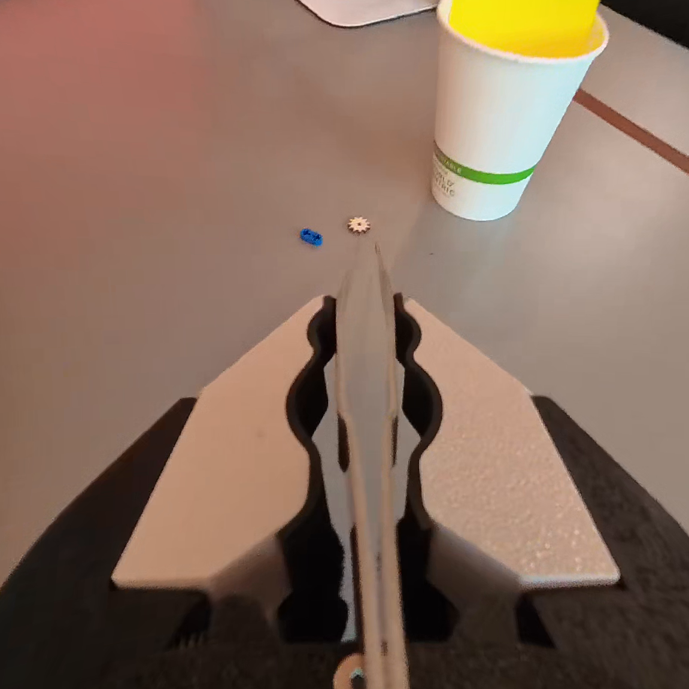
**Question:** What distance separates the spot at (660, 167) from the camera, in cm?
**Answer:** 36.1cm

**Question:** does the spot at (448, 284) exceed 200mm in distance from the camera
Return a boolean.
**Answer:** true

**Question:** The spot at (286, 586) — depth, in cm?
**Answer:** 7.3cm

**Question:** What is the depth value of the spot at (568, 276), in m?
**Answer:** 0.298m

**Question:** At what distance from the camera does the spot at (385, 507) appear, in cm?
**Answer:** 8.1cm

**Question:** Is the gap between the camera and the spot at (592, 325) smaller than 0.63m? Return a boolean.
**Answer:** true

